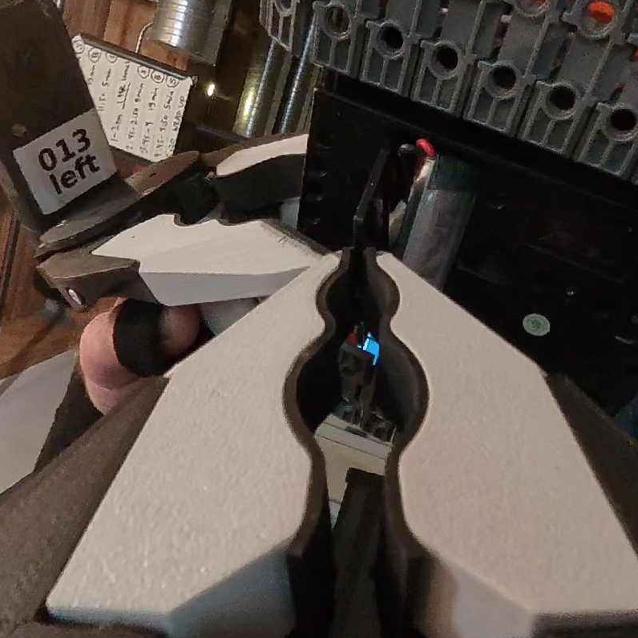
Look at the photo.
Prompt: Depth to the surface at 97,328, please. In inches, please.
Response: Around 9.8 inches

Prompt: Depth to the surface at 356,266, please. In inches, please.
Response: Around 5.2 inches

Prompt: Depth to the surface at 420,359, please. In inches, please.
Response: Around 3.8 inches

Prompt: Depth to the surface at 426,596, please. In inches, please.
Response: Around 2.8 inches

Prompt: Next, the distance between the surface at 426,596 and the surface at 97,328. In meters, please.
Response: Around 0.201 meters

